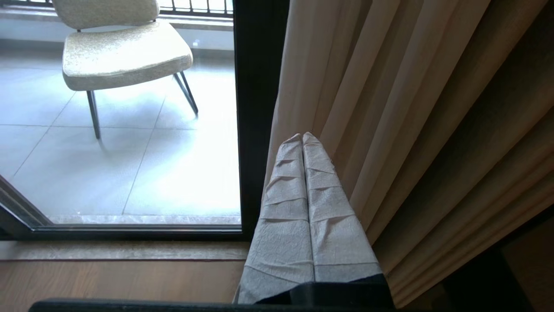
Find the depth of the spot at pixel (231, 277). Around 115.2 centimeters.
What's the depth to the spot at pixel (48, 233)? Around 116.9 centimeters.
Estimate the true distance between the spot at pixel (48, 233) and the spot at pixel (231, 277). Around 80.4 centimeters.
